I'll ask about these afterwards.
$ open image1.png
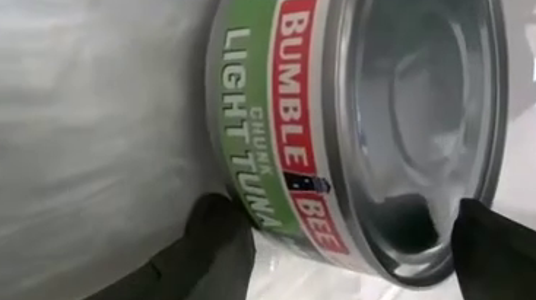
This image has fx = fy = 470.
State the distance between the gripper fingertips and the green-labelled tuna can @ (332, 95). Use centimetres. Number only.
4.3
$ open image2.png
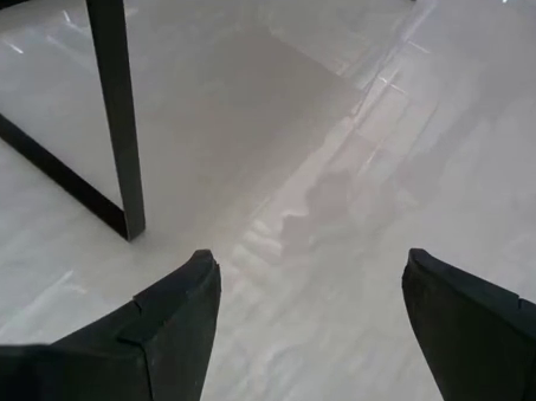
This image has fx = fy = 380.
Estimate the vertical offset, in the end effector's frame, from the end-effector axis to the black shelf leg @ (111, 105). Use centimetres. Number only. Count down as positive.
-4.2
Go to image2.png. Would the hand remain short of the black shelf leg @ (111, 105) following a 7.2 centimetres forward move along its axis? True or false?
false
